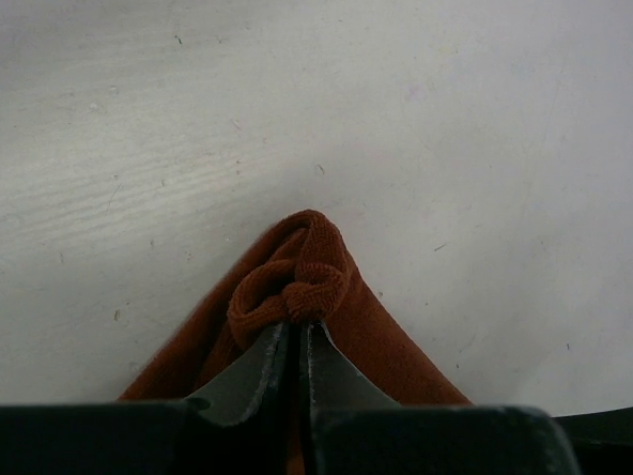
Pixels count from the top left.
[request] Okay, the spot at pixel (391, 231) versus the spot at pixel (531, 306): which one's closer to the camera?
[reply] spot at pixel (391, 231)
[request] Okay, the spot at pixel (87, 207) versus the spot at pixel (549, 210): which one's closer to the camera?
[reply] spot at pixel (87, 207)
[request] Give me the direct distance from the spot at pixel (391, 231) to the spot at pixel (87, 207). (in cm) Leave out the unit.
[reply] 13.3
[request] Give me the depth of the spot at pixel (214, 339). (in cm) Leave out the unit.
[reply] 15.2
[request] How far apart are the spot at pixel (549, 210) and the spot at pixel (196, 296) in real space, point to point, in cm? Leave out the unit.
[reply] 24.2
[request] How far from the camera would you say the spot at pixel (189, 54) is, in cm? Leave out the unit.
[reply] 16.2
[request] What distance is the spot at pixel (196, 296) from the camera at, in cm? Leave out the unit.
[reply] 15.7
